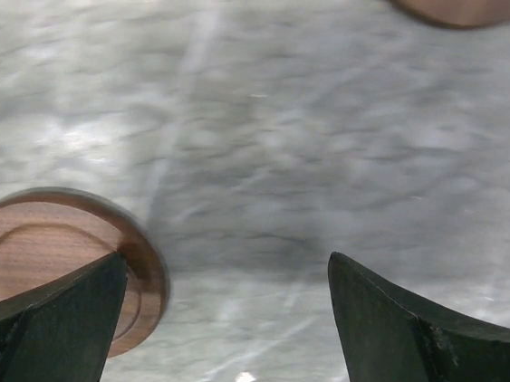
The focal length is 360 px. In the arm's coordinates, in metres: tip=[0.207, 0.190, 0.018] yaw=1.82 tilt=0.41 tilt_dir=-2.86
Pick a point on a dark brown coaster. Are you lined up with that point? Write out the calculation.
Dark brown coaster: pixel (34, 254)
Going straight down, the gripper lands at: (228, 249)
Gap right in the picture ≈ -0.082 m
Gap up in the picture ≈ 0.001 m
Picture right, in the arm's axes = (cos(yaw), sin(yaw)) = (cos(1.82), sin(1.82)) = (-0.247, 0.969)
Picture up, in the arm's axes = (-sin(yaw), cos(yaw)) = (-0.969, -0.247)
Move = gap right * picture right + gap up * picture up = -0.082 * (-0.247, 0.969) + 0.001 * (-0.969, -0.247) = (0.019, -0.080) m
Goal = tip + move = (0.207, 0.190) + (0.019, -0.080) = (0.226, 0.110) m
Distance to move = sqrt(0.019^2 + (-0.080)^2) = 0.082 m
Lined up (within 0.02 m)? 0.082 >= 0.02, so no
